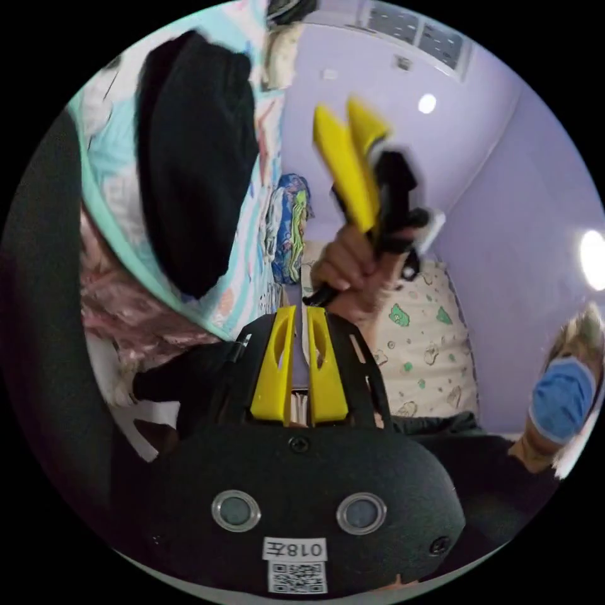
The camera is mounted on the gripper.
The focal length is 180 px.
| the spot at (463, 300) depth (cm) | 256 |
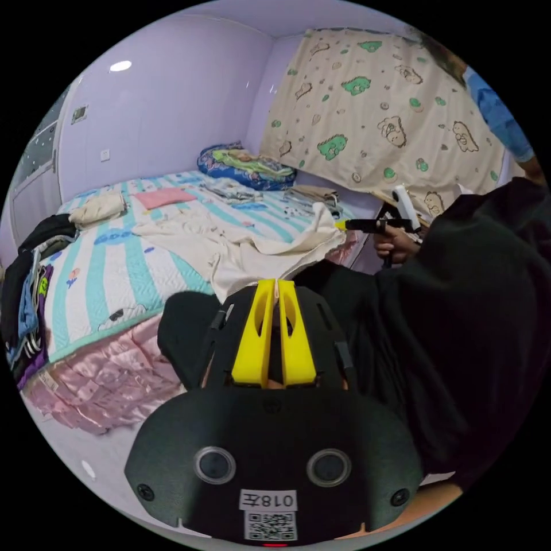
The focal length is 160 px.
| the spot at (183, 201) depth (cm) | 116 |
